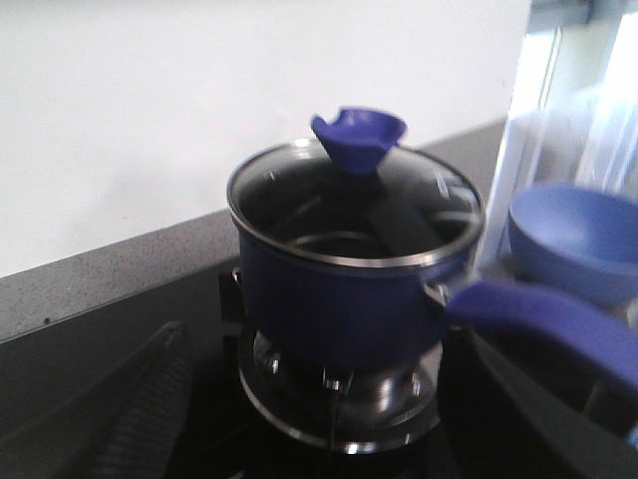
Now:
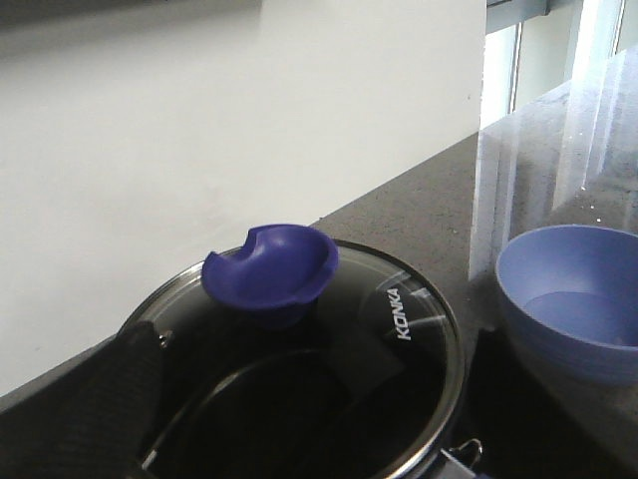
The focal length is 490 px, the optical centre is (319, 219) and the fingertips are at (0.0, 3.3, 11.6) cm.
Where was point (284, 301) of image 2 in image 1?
[370, 141]
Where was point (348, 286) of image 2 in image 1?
[404, 168]
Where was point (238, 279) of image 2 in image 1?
[336, 130]
